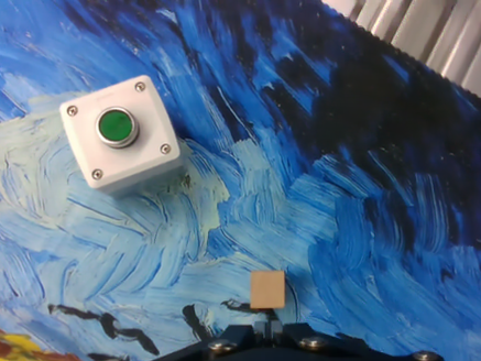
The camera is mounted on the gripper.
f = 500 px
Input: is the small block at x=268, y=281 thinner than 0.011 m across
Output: Nope
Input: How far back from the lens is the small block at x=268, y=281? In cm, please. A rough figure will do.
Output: 41 cm
